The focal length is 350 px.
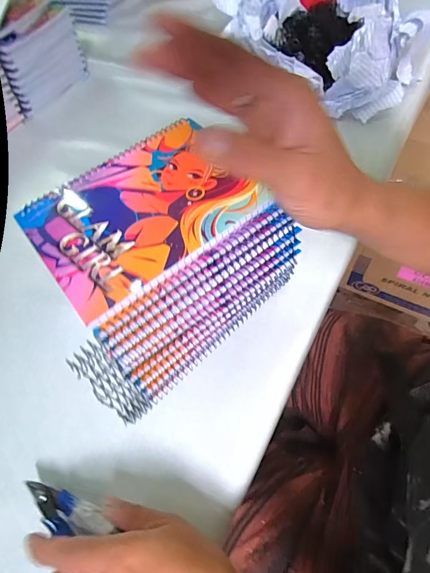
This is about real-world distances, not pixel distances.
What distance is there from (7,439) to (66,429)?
0.056 meters

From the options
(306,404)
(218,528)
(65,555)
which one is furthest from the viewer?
(306,404)

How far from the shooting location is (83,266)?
0.275 meters

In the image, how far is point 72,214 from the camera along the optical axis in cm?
30.5

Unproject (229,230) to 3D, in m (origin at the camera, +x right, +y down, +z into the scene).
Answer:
(0.011, -0.044, 0.280)

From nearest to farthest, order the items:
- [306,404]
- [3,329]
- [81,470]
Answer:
[81,470] < [3,329] < [306,404]

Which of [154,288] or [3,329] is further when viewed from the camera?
[3,329]

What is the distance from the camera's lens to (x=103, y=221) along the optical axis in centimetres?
29.8

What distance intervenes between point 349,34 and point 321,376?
488 millimetres

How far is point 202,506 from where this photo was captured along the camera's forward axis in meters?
0.280

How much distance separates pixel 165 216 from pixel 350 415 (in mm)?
304

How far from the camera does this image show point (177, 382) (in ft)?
1.082

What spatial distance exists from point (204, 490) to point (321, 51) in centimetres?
59.0

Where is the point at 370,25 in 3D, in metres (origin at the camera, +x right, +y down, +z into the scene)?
(0.211, -0.355, 0.479)

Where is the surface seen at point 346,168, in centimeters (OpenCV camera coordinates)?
(7.1, -6.4, 18.9)

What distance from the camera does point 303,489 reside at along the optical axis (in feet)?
1.290

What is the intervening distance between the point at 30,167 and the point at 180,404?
46.6 centimetres

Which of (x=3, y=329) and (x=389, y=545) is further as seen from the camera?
(x=3, y=329)

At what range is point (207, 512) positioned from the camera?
278 millimetres

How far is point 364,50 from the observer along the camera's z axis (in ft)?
1.589

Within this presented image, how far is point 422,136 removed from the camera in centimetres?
93.5

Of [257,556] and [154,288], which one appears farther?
[257,556]
